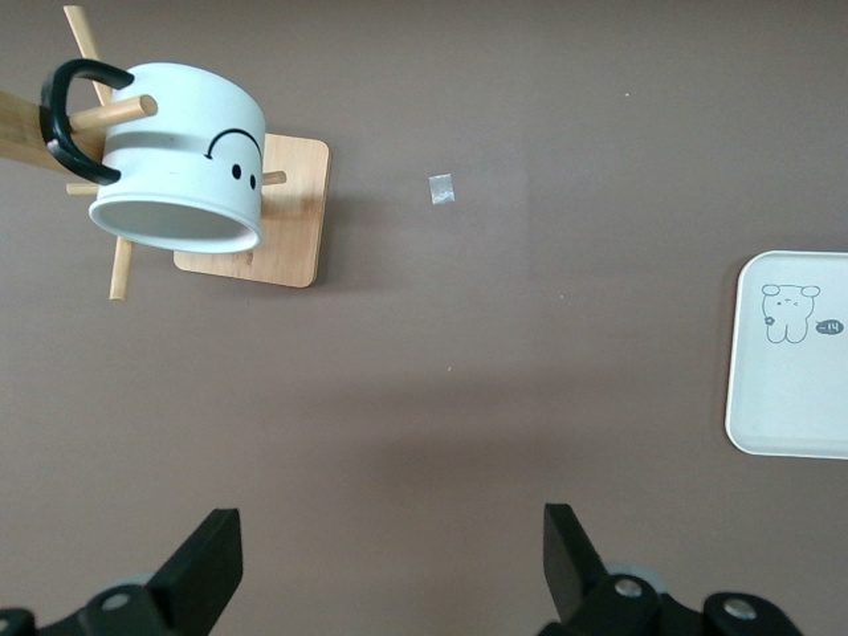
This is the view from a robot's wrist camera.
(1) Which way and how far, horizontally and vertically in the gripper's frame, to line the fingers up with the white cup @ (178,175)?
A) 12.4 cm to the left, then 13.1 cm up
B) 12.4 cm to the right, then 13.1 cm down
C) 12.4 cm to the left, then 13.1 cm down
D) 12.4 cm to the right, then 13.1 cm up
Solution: A) 12.4 cm to the left, then 13.1 cm up
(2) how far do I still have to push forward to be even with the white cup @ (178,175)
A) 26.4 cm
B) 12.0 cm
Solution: B) 12.0 cm
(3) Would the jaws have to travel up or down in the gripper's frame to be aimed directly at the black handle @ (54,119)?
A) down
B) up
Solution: B) up
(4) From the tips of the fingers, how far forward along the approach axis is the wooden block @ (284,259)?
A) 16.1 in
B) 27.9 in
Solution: A) 16.1 in
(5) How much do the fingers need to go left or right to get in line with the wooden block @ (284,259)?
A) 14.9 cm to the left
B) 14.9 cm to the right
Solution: A) 14.9 cm to the left
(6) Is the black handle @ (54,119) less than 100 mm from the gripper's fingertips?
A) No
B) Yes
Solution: A) No
